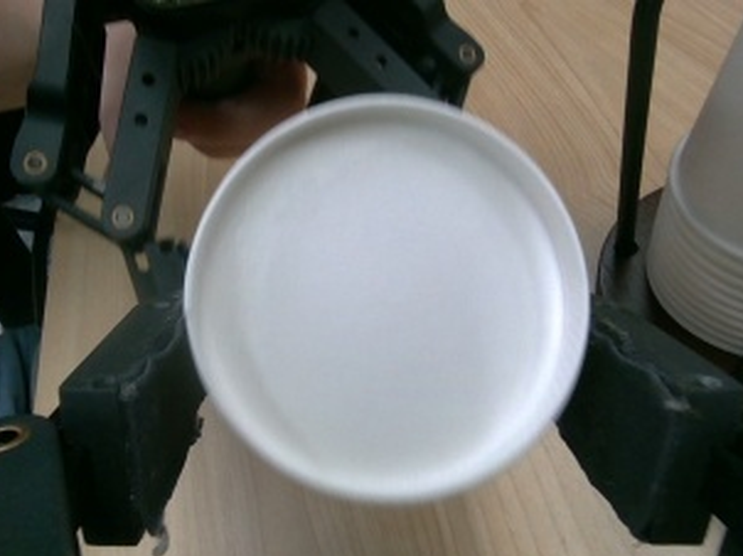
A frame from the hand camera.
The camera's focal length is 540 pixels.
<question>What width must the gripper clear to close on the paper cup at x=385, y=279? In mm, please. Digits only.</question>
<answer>58</answer>
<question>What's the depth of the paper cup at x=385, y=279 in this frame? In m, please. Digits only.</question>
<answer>0.076</answer>
